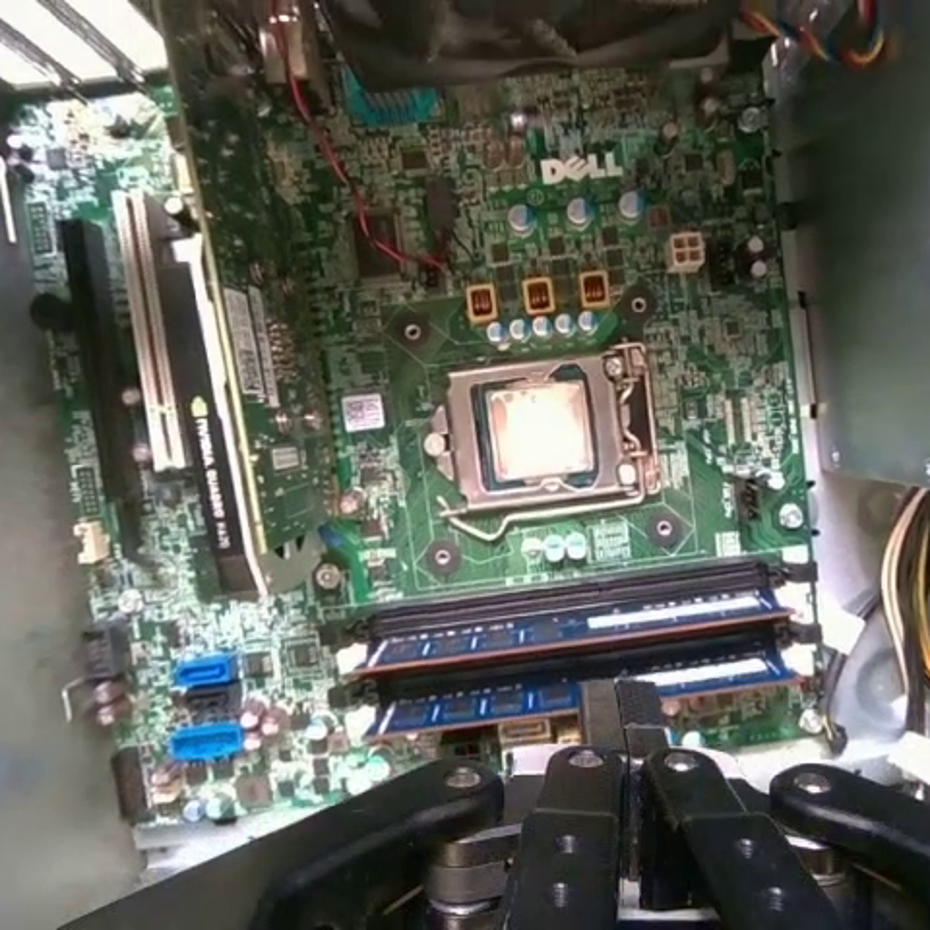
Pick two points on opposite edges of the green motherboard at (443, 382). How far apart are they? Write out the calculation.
True size ≈ 24.3 cm
Endpoints: (64, 426), (791, 342)
Apparent size = √((791 - 64)² + (426 - 342)²) = 732 px
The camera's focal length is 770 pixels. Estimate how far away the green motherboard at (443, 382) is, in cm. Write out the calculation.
Distance from the camera = focal length × true size / apparent size = 770 × 24.3 / 732 = 25.6 cm
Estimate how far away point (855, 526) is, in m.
0.271
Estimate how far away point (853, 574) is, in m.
0.271
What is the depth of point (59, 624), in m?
0.240
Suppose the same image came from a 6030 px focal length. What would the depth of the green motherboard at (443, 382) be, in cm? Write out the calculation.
Distance from the camera = focal length × true size / apparent size = 6030 × 24.3 / 732 = 200.2 cm
